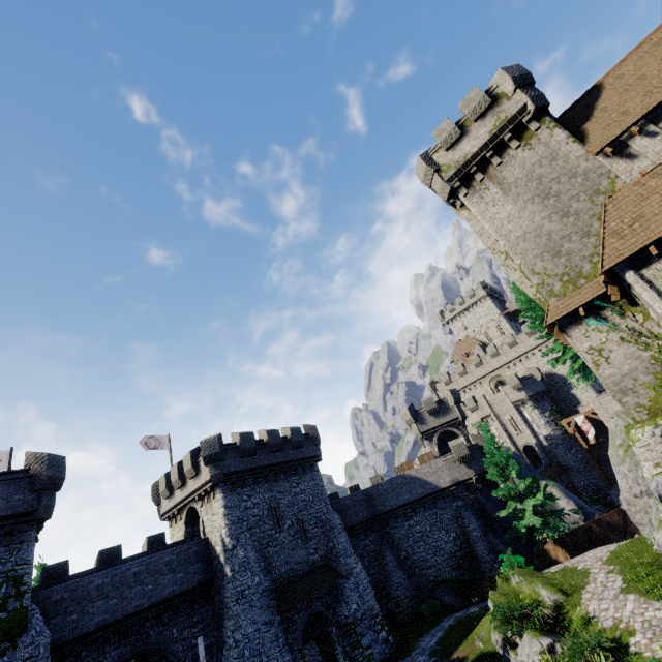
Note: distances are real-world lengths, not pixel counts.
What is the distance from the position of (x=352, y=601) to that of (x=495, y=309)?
56.5 metres

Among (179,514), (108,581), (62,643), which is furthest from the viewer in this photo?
(179,514)

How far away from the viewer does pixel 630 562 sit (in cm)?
1505

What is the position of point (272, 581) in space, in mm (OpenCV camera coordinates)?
(-3945, 16932, 22344)

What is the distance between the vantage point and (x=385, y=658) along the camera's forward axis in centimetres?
2283

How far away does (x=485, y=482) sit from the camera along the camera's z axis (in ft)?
105

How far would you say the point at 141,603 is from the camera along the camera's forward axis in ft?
64.5

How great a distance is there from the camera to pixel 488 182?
2055 cm

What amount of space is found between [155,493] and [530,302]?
119ft

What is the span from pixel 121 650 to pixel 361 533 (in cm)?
1956

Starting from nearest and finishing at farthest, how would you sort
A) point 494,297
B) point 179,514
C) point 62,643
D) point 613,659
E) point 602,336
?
point 613,659
point 602,336
point 62,643
point 179,514
point 494,297

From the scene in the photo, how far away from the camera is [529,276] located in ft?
60.1

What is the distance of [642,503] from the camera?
1706 cm

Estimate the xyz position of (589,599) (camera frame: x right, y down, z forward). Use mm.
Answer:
(11019, 11461, 14133)

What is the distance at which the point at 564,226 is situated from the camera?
17453 millimetres

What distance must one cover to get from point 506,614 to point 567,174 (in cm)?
2163

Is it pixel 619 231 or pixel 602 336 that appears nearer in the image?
pixel 619 231

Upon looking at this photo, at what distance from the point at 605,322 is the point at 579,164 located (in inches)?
332

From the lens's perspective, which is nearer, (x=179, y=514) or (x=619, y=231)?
(x=619, y=231)

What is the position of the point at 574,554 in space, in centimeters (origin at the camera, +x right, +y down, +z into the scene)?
(1693, 1556, 2300)

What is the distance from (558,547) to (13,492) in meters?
33.2

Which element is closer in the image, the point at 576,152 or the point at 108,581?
the point at 576,152

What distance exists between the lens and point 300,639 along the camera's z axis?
21422 millimetres
